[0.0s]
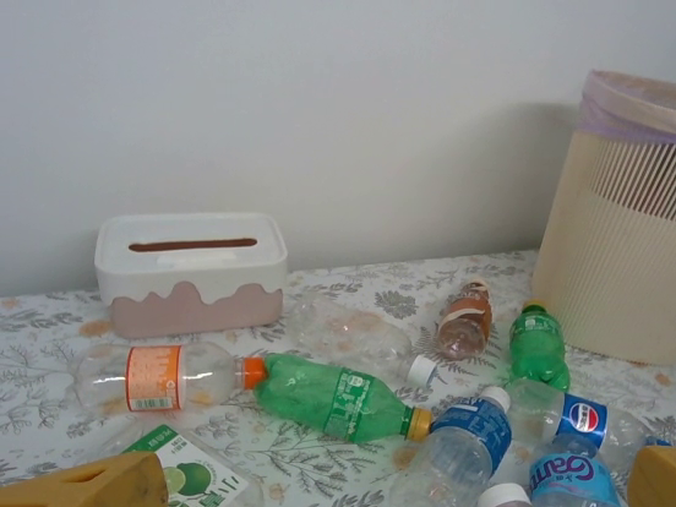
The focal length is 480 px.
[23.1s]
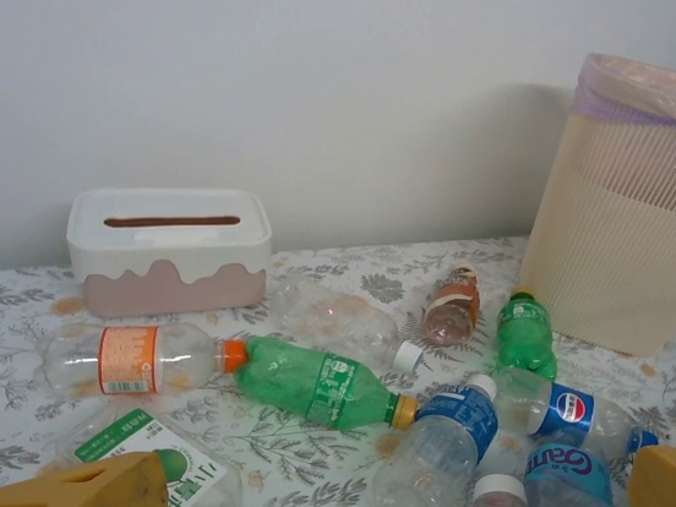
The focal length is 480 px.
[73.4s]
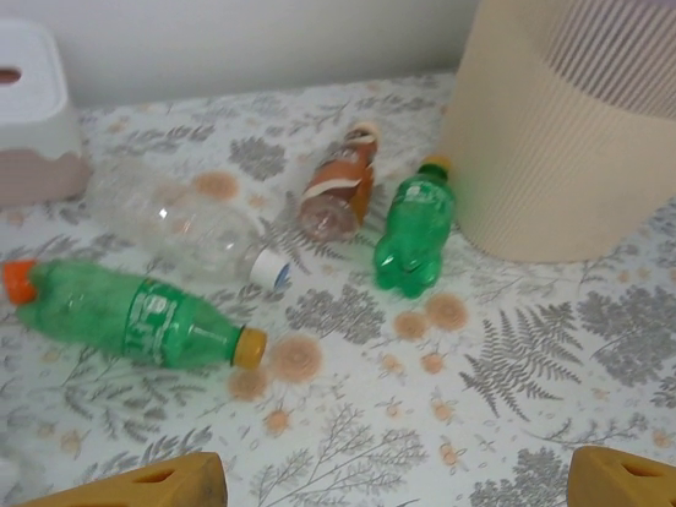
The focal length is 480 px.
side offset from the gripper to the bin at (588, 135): 14.3 centimeters to the right.
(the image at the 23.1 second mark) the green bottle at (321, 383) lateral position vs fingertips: 6.0 centimeters to the left.
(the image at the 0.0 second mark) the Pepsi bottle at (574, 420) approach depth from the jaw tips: 28.4 centimeters.
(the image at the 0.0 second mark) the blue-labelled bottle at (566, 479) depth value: 39.2 centimeters.
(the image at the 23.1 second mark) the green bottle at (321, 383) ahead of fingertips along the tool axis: 26.6 centimeters.
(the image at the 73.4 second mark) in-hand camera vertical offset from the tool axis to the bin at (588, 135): 2.6 centimeters up.
